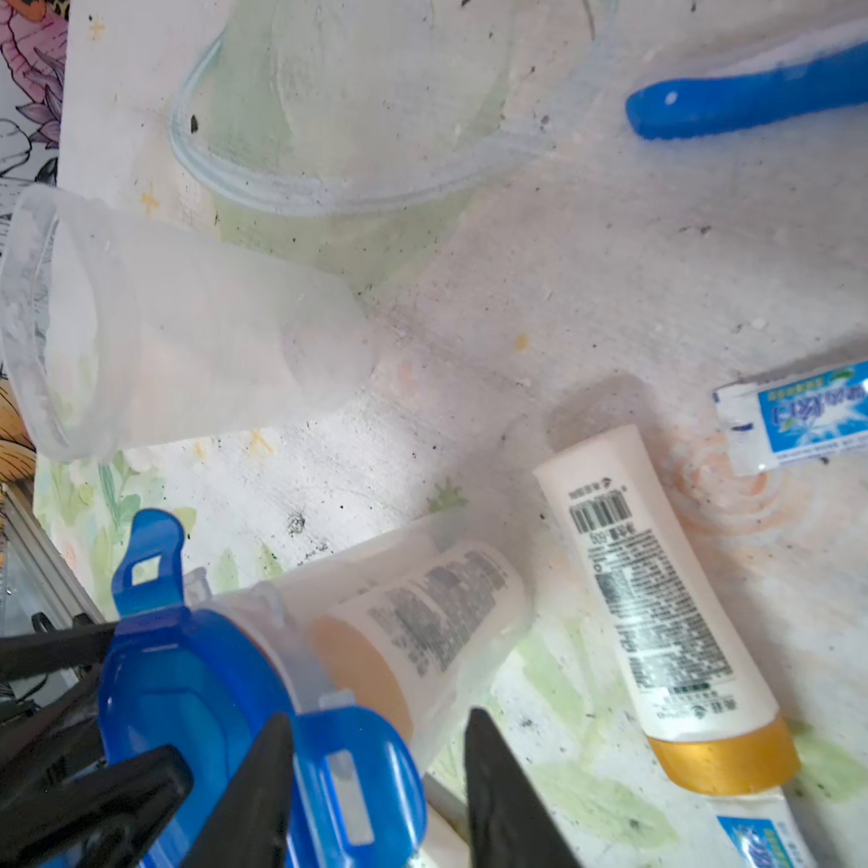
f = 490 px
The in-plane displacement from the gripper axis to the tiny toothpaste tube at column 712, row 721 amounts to 11 centimeters to the right and 6 centimeters down.
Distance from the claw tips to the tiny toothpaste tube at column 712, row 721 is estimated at 13 centimeters.
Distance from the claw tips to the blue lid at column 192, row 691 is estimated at 5 centimeters.
